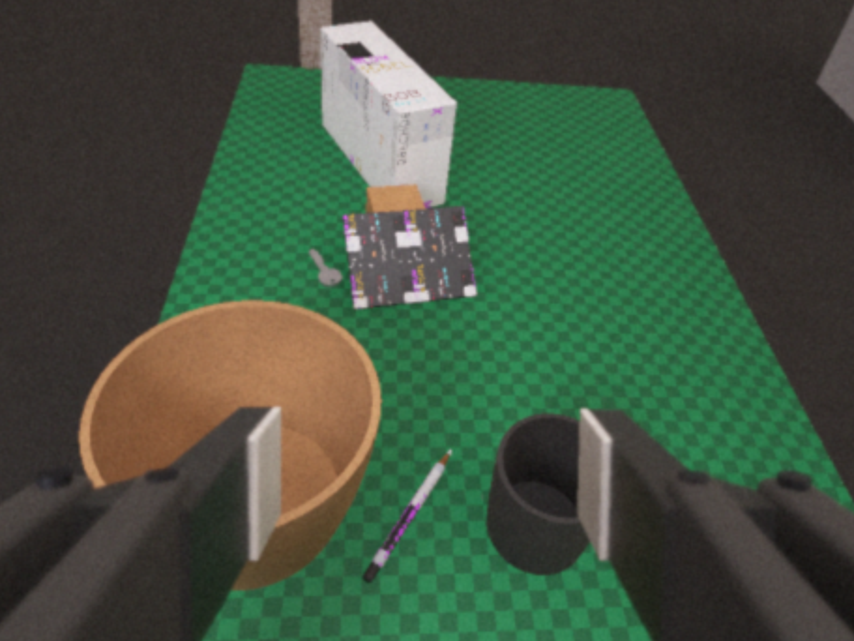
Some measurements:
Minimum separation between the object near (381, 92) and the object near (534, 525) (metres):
0.30
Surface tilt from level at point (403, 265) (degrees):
36
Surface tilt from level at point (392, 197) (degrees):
0
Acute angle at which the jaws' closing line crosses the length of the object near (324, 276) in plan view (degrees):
60
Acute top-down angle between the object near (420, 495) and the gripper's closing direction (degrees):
61
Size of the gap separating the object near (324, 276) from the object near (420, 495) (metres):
0.19
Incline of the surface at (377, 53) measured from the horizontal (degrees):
0
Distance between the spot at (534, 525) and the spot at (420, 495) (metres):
0.09
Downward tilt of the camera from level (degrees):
46
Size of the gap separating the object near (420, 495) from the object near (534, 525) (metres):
0.04
